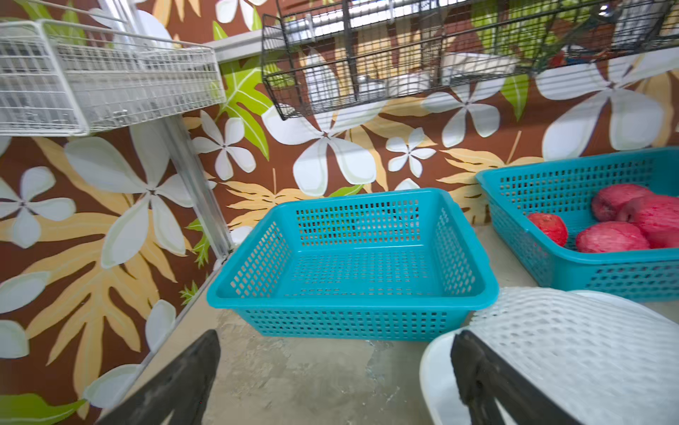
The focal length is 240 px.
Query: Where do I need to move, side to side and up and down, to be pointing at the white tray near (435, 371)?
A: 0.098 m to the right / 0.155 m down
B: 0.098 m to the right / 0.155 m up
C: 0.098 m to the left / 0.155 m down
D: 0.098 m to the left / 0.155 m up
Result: A
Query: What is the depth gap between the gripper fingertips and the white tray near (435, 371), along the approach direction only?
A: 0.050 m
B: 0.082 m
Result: B
